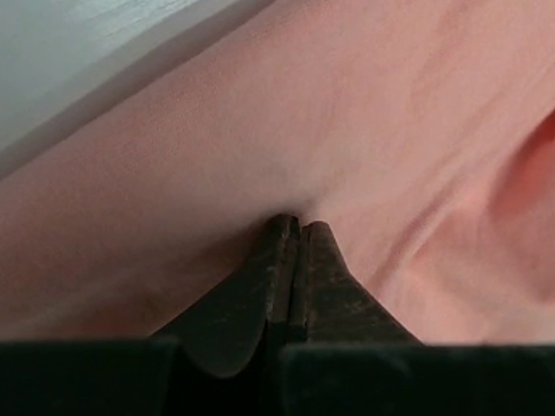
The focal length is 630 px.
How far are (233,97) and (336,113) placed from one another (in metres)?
0.03

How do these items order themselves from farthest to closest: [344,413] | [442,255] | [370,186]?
[442,255] > [370,186] > [344,413]

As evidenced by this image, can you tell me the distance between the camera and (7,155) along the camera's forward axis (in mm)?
101

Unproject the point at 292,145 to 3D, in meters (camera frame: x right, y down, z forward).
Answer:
(0.003, -0.013, 0.127)

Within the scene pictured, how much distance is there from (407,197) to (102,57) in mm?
91

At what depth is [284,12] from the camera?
11.0 cm

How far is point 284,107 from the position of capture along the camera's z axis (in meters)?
0.12

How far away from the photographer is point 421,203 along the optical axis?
17.1 centimetres

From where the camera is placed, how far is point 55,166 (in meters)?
0.10

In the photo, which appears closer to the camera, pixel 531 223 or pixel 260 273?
pixel 260 273

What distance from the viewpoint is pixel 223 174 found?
12.1 centimetres

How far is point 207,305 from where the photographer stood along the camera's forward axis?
9.1cm

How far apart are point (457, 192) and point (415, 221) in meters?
0.01

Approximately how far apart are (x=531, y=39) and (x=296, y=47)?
0.08 meters

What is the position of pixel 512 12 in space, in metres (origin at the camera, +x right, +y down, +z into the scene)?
(0.057, -0.047, 0.145)

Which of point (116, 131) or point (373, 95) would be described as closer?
point (116, 131)

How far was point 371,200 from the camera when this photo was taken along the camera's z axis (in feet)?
0.51

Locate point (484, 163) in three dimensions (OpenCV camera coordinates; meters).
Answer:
(0.060, -0.013, 0.178)

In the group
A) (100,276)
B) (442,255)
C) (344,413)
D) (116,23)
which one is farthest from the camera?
(442,255)

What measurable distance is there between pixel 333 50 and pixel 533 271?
0.390ft

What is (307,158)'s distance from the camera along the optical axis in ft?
0.43

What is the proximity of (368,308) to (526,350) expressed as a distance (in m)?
0.06

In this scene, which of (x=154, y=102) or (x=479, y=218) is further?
(x=479, y=218)
